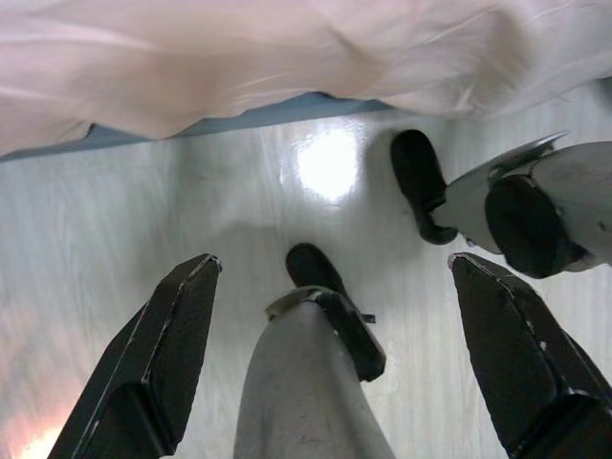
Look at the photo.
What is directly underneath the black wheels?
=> The pale floor
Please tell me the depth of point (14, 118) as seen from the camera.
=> 27.1 cm
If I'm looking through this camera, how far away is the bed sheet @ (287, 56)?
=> 23.2 cm
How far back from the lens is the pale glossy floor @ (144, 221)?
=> 61.8 cm
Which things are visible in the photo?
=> Pale fabric, grey legs with black wheels, a shiny floor and two black gripper fingers are visible.
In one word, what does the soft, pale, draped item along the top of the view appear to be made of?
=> Fabric
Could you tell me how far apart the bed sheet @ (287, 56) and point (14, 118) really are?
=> 19.9 cm
